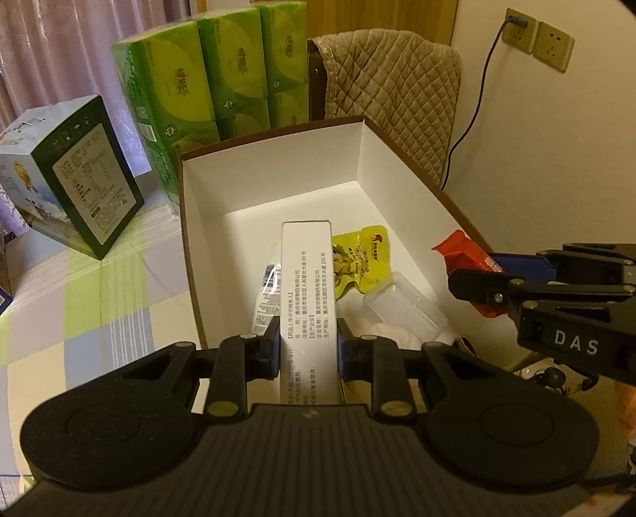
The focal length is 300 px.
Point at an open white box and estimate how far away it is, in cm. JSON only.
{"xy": [274, 175], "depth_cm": 38.7}
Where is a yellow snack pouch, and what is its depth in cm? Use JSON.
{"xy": [359, 259], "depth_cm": 34.6}
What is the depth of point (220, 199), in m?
0.38
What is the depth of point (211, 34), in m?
0.25
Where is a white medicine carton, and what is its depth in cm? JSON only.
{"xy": [306, 286], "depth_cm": 13.7}
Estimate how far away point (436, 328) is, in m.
0.31
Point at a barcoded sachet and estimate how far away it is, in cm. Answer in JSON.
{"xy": [268, 294], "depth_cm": 31.9}
